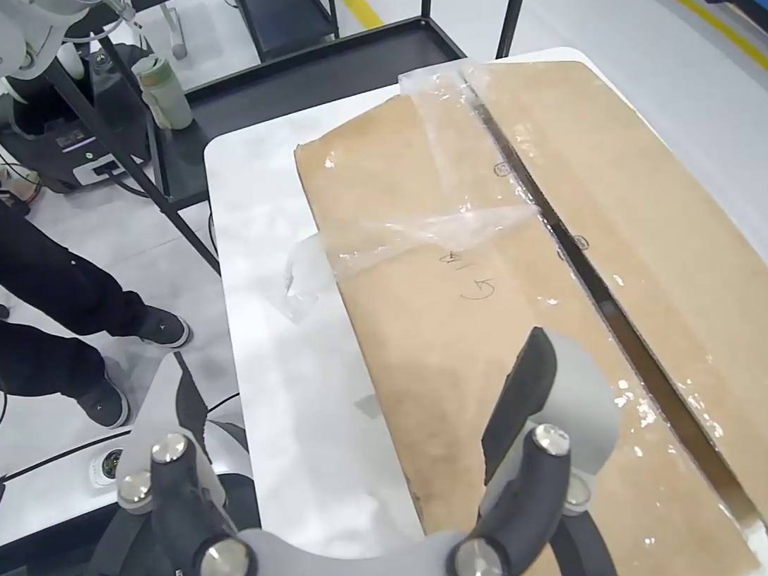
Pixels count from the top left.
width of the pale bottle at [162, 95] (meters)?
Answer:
0.085 meters
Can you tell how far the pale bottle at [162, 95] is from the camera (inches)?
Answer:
28.0 inches
